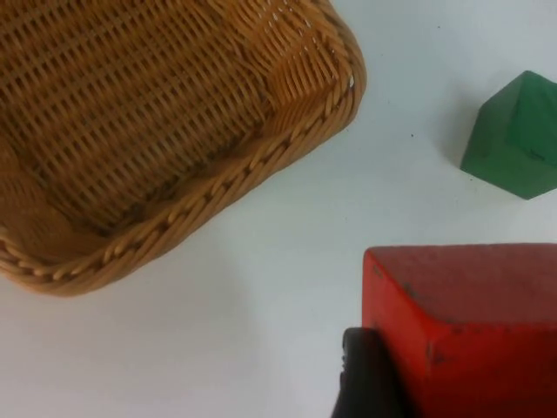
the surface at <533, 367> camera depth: 3.1 inches.
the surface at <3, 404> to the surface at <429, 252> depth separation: 5.8 inches.
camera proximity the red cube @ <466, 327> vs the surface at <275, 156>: The red cube @ <466, 327>.
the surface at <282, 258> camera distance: 12.0 inches.
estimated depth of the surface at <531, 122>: 11.5 inches.
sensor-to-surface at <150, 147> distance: 11.6 inches.
